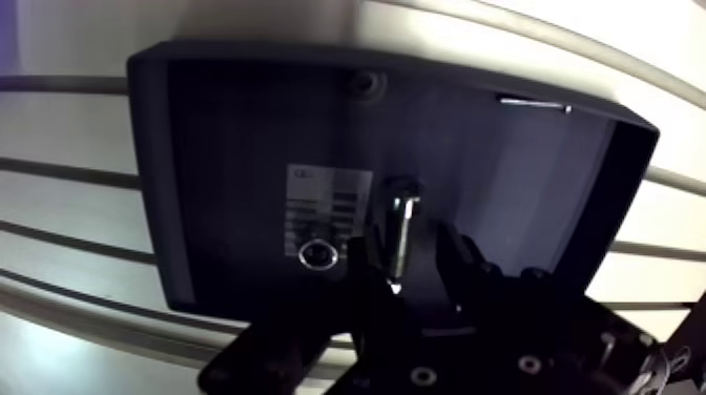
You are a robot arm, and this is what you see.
1. Which is closer: the point at [110, 326], the point at [237, 212]? Return JSON.
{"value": "point at [237, 212]"}
2. The black tray at [231, 158] closer than 30cm to the lens? Return JSON.
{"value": true}
3. Range to the point at [186, 200] in cm? Return JSON.
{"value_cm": 15.9}
4. farther from camera: the white label at [325, 205] or the point at [413, 106]? Return JSON.
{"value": "white label at [325, 205]"}
5. please estimate depth for the point at [226, 86]
Measure in cm. Return JSON.
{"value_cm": 15.2}
6. Does the point at [20, 166] appear deeper in the image than the point at [626, 285]? Return JSON.
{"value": false}
7. Please determine how far apart the white label at [325, 205] and the black tray at [231, 158] are. Measure in cm. Return JSON.
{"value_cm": 4.6}
